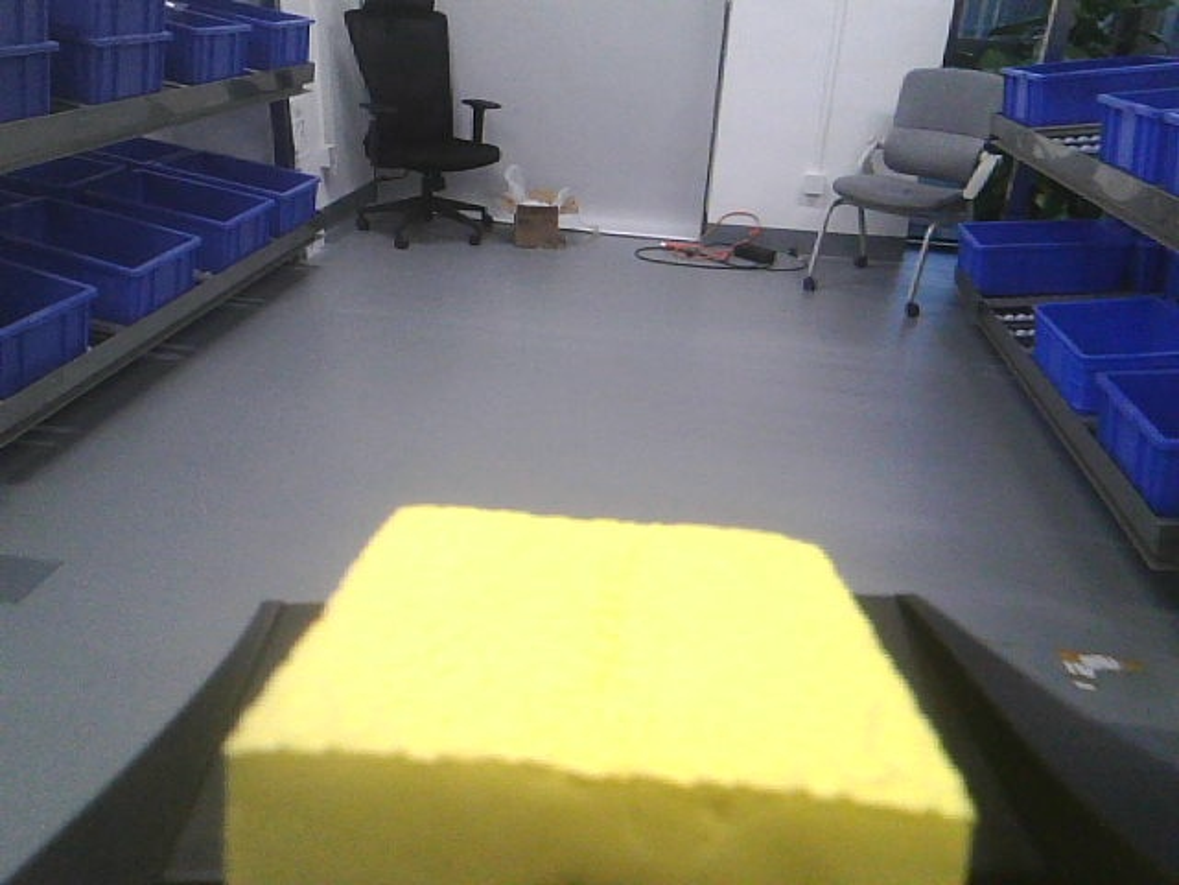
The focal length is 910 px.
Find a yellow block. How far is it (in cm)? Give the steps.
Location: (601, 710)
Edges: (260, 695), (912, 695)
Apparent size = 912 - 260 = 652 px
Physical size ≈ 5.9 cm
Distance from the camera = focal length × physical size / apparent size = 910 × 5.9 / 652 = 8.2 cm
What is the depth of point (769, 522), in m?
1.983
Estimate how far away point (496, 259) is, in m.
3.898
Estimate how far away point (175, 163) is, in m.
3.309
